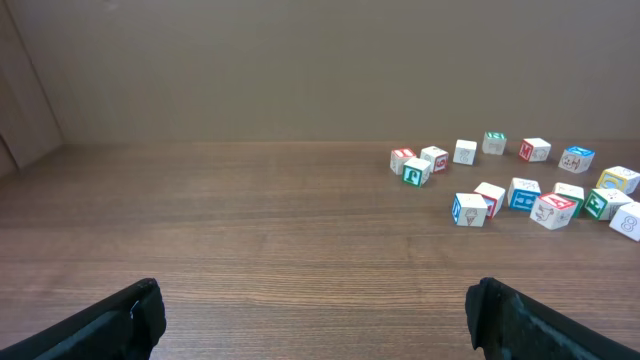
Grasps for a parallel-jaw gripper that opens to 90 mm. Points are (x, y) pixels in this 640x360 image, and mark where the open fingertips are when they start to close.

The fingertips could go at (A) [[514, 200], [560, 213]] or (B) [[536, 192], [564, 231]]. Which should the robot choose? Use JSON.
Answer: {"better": "B", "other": "too_narrow"}

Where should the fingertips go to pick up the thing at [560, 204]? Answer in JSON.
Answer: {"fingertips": [[499, 194], [579, 219]]}

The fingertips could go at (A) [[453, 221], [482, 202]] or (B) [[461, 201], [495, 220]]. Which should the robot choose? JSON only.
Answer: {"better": "B", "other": "finger_hits_object"}

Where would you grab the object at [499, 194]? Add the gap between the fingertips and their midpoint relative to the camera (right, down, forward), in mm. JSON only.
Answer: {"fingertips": [[448, 215], [511, 209]], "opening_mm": 85, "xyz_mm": [198, 39, 401]}

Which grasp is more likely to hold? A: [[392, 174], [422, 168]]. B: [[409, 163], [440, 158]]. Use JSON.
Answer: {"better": "A", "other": "finger_hits_object"}

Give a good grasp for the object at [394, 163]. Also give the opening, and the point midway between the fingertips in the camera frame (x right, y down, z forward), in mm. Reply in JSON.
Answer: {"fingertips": [[382, 165], [437, 176]], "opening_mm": 84, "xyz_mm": [135, -16, 497]}

